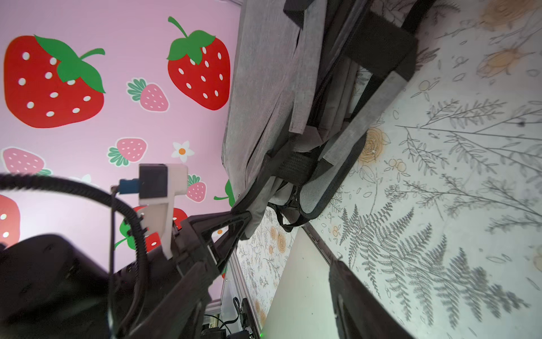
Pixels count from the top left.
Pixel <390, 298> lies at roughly 20.1 centimetres from the camera.
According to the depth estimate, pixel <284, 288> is 36.2 centimetres from the camera.
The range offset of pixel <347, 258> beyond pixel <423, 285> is 7.7 centimetres.
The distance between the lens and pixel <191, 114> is 55.2 centimetres.
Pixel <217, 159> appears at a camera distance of 62.4 centimetres.
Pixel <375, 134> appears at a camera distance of 23.1 centimetres.
